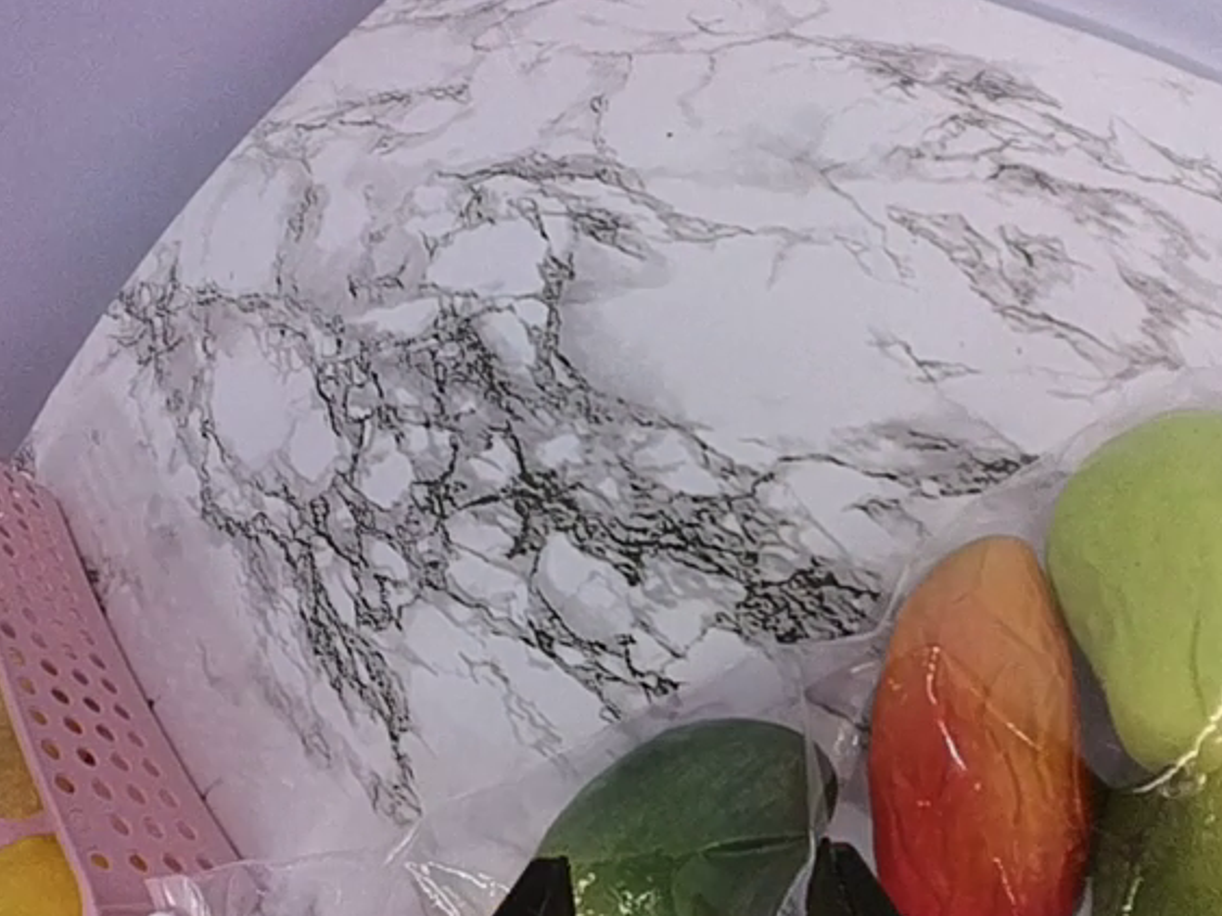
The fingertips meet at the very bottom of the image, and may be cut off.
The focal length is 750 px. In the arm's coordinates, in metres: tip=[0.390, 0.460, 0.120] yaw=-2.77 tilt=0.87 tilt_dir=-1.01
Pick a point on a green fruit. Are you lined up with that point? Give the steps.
Green fruit: at (1214, 878)
Going straight down, the gripper lands at: (746, 853)
Gap right in the picture ~ 0.094 m
Gap up in the picture ~ -0.015 m
Picture right, in the arm's axes = (cos(yaw), sin(yaw)) = (cos(-2.77), sin(-2.77)) = (-0.932, -0.363)
Picture up, in the arm's axes = (-sin(yaw), cos(yaw)) = (0.363, -0.932)
Move = gap right * picture right + gap up * picture up = 0.094 * (-0.932, -0.363) + (-0.015) * (0.363, -0.932) = (-0.093, -0.020) m
Goal = tip + move = (0.390, 0.460) + (-0.093, -0.020) = (0.297, 0.440) m
Distance to move = sqrt((-0.093)**2 + (-0.020)**2) = 0.095 m
Lined up (within 0.02 m)? 0.095 >= 0.02, so no
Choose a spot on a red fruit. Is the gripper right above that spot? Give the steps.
Red fruit: at (977, 773)
Going straight down, the gripper lands at: (746, 853)
Gap right in the picture ~ 0.050 m
Gap up in the picture ~ 0.013 m
Picture right, in the arm's axes = (cos(yaw), sin(yaw)) = (cos(-2.77), sin(-2.77)) = (-0.932, -0.363)
Picture up, in the arm's axes = (-sin(yaw), cos(yaw)) = (0.363, -0.932)
Move = gap right * picture right + gap up * picture up = 0.050 * (-0.932, -0.363) + 0.013 * (0.363, -0.932) = (-0.042, -0.030) m
Goal = tip + move = (0.390, 0.460) + (-0.042, -0.030) = (0.348, 0.430) m
Distance to move = sqrt((-0.042)**2 + (-0.030)**2) = 0.052 m
Lined up (within 0.02 m)? 0.052 >= 0.02, so no
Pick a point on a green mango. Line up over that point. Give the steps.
Green mango: at (1184, 541)
Going straight down, the gripper lands at: (746, 853)
Gap right in the picture ~ 0.096 m
Gap up in the picture ~ 0.053 m
Picture right, in the arm's axes = (cos(yaw), sin(yaw)) = (cos(-2.77), sin(-2.77)) = (-0.932, -0.363)
Picture up, in the arm's axes = (-sin(yaw), cos(yaw)) = (0.363, -0.932)
Move = gap right * picture right + gap up * picture up = 0.096 * (-0.932, -0.363) + 0.053 * (0.363, -0.932) = (-0.070, -0.084) m
Goal = tip + move = (0.390, 0.460) + (-0.070, -0.084) = (0.320, 0.376) m
Distance to move = sqrt((-0.070)**2 + (-0.084)**2) = 0.109 m
Lined up before moving (within 0.02 m)? 0.109 >= 0.02, so no
